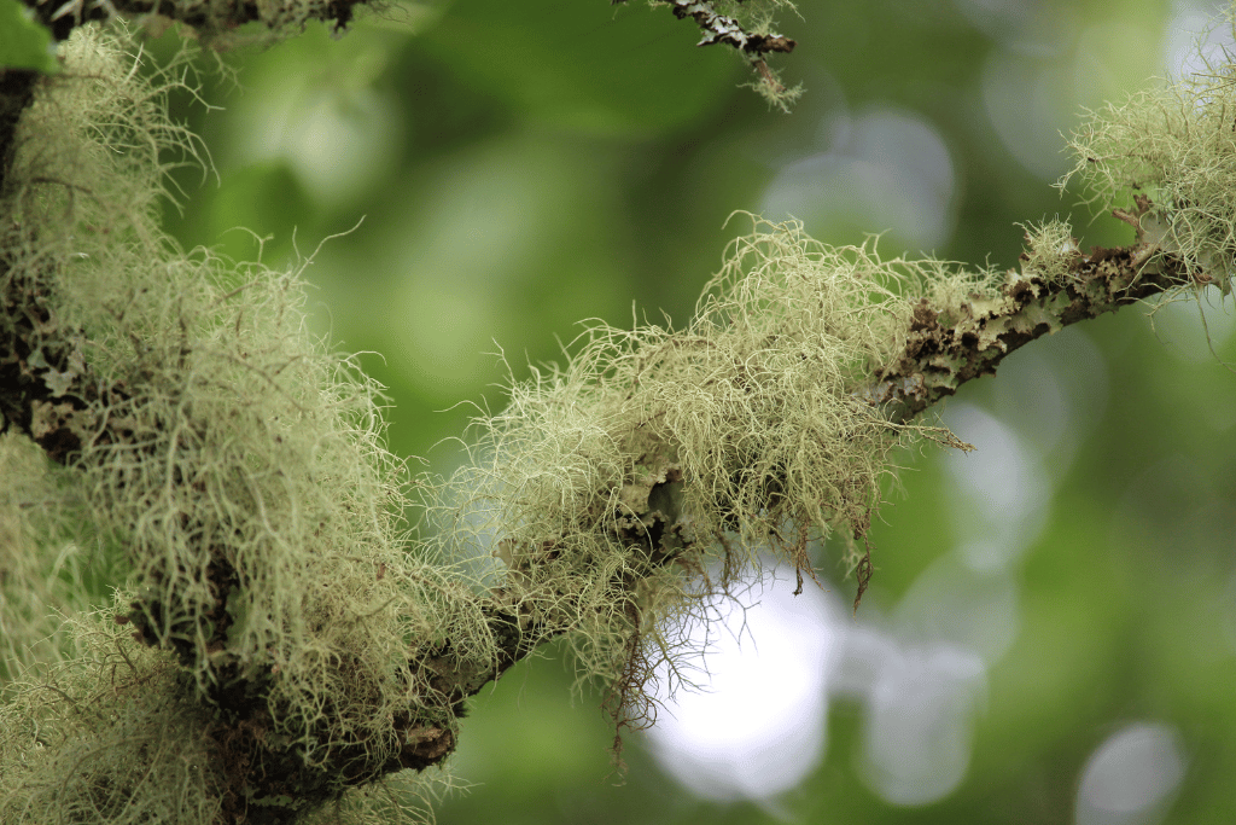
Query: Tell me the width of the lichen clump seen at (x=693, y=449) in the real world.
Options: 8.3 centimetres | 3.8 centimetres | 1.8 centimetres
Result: 8.3 centimetres
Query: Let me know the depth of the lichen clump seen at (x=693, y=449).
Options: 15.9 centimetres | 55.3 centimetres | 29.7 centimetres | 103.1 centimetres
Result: 29.7 centimetres
